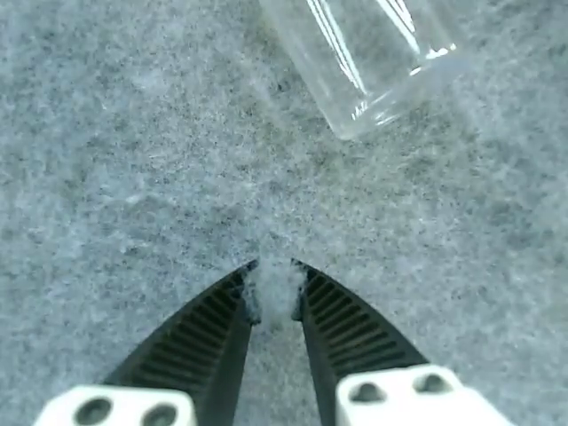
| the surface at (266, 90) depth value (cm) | 14 |
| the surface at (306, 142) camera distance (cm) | 14 |
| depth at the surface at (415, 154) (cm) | 14 |
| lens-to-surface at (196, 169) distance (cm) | 14 |
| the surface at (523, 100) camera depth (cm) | 13 |
